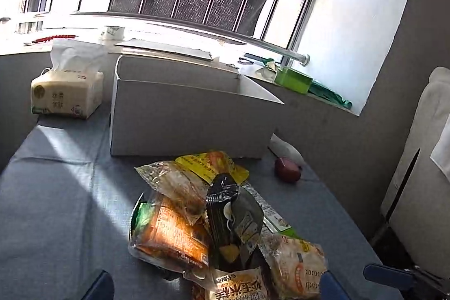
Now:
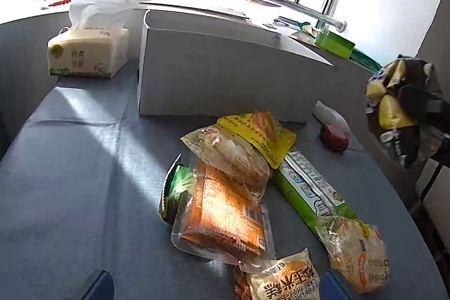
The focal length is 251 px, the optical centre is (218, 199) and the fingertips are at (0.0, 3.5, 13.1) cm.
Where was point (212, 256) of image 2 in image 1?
[161, 265]
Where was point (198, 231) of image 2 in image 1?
[149, 245]
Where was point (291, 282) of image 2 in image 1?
[238, 290]
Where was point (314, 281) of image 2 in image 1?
[260, 292]
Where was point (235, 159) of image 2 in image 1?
[177, 187]
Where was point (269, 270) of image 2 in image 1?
[218, 280]
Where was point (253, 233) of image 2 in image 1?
[197, 251]
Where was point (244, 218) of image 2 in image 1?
[191, 239]
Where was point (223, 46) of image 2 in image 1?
[185, 94]
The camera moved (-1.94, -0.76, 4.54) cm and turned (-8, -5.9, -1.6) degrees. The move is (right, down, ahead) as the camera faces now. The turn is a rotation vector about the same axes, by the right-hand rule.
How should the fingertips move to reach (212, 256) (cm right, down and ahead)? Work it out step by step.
Same point in image 1: (161, 265)
Lens distortion: too large to triangulate
Estimated depth ≈ 16.9 cm
Right of the camera = (x − centre x) × depth ÷ focal length = (212 − 218) × 16.9 ÷ 251 = -0.4 cm
Down from the camera = (y − centre y) × depth ÷ focal length = (256 − 199) × 16.9 ÷ 251 = 3.8 cm
From the fingertips = (right, down, depth) − fingertips = (-0.4, 3.8, 16.9) − (0.0, 3.5, 13.1) = (-0.4, 0.3, 3.8) cm
Would closing now pinch that exact spot? no
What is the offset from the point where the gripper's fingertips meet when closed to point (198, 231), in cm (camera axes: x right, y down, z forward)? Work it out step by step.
Same point in image 1: (149, 245)
Lens distortion: too large to triangulate
Estimated depth ≈ 15.7 cm
Right of the camera = (x − centre x) × depth ÷ focal length = (198 − 218) × 15.7 ÷ 251 = -1.3 cm
Down from the camera = (y − centre y) × depth ÷ focal length = (231 − 199) × 15.7 ÷ 251 = 2.0 cm
From the fingertips = (right, down, depth) − fingertips = (-1.3, 2.0, 15.7) − (0.0, 3.5, 13.1) = (-1.3, -1.5, 2.6) cm
Would closing now pinch that exact spot? no
